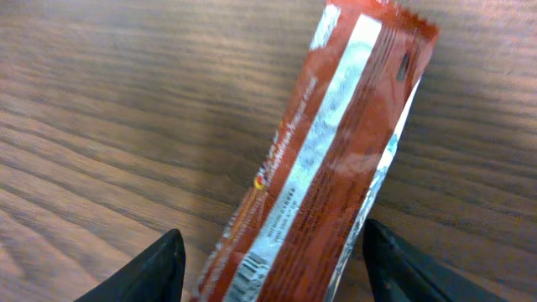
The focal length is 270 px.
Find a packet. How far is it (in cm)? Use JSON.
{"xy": [277, 261], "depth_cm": 8.0}
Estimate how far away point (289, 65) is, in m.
0.130
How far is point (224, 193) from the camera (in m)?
0.118
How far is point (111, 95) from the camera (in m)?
0.146
